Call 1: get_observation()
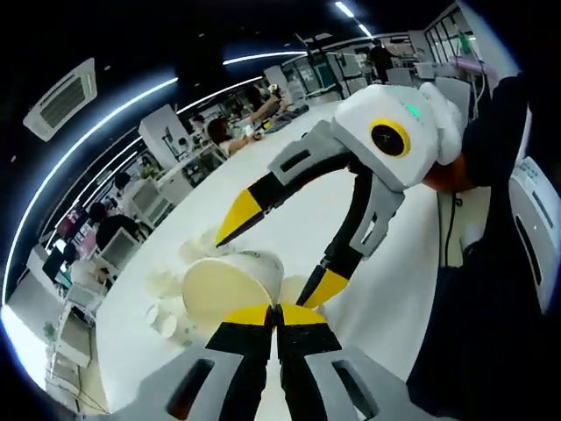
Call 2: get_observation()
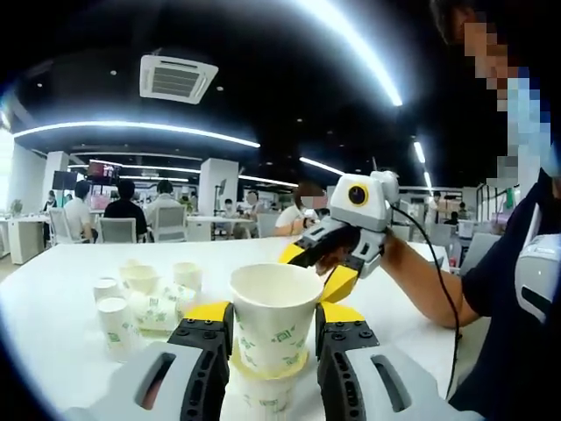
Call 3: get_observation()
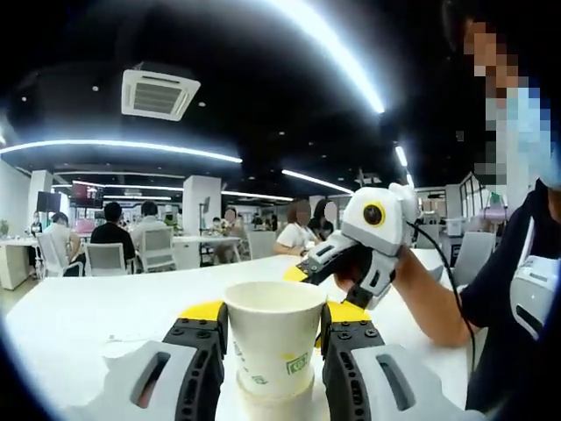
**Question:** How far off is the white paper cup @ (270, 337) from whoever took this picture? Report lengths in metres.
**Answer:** 0.090

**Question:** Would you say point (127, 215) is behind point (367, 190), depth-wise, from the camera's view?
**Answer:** yes

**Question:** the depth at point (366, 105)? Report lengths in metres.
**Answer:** 2.110

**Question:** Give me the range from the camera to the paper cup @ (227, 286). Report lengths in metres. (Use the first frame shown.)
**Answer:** 0.111

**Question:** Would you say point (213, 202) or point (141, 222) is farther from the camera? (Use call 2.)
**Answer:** point (213, 202)

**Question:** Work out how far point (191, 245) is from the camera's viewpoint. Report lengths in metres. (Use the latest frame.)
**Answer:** 2.570

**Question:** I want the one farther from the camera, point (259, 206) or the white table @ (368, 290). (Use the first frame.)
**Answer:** white table @ (368, 290)

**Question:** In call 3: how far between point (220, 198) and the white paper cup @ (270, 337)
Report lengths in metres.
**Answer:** 5.595

